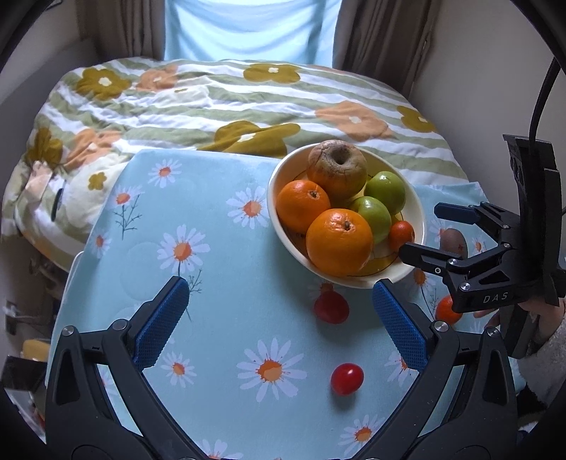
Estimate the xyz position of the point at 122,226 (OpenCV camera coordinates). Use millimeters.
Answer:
(-205, 13, 226)

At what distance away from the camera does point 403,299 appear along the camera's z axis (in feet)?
0.280

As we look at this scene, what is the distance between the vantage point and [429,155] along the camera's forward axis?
2.082 feet

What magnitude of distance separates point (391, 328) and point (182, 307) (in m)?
0.104

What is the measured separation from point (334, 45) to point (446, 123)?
825 mm

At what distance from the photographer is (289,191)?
214 mm

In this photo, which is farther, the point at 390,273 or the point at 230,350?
the point at 390,273

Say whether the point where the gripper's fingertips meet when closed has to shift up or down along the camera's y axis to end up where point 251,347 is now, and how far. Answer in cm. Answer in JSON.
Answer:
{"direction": "down", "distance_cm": 8.9}

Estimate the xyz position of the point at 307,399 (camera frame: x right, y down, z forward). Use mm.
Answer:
(24, 173, 151)

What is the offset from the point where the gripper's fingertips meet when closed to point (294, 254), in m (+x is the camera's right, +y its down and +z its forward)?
(0.012, 0.000, 0.064)

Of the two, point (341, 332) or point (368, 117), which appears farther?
point (368, 117)

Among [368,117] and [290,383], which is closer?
[290,383]

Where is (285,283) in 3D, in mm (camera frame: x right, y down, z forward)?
(4, 69, 215)

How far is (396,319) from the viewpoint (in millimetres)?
80

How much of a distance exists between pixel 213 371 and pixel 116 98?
109.5 cm

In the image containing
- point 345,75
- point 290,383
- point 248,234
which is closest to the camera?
point 290,383

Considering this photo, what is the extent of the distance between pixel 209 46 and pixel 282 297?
1528 mm

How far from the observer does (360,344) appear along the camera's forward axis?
0.185 meters

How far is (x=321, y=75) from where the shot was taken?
875 millimetres

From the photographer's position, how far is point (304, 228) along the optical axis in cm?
21.3

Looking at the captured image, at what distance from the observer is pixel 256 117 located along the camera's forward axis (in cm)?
66.8

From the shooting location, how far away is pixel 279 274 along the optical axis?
22.0 centimetres

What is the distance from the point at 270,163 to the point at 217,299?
0.195m

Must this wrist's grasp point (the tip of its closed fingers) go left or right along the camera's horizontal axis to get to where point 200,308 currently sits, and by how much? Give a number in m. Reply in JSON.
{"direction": "left", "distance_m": 0.080}

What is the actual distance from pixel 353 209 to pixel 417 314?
0.502ft

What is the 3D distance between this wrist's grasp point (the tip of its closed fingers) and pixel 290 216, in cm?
8.8

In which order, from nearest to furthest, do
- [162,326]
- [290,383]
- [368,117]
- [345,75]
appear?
[162,326]
[290,383]
[368,117]
[345,75]
